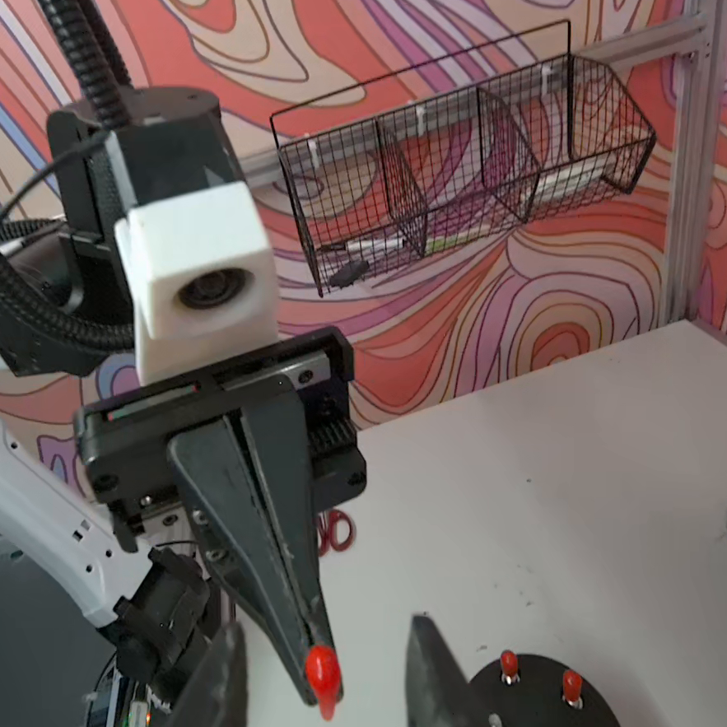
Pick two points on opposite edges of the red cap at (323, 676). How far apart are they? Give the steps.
Real span ≈ 1.8 cm
Edge pixels: (316, 645), (333, 713)
Span in pixels = √((333 - 316)² + (713 - 645)²) = 70 px
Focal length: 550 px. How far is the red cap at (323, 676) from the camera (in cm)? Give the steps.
Distance from the camera = focal length · real span / span in pixels = 550 · 1.8 / 70 = 14.1 cm
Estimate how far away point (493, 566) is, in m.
0.586
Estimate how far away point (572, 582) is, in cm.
55.1
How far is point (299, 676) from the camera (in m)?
0.150
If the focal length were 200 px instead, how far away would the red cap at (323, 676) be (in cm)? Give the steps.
Distance from the camera = focal length · real span / span in pixels = 200 · 1.8 / 70 = 5.1 cm
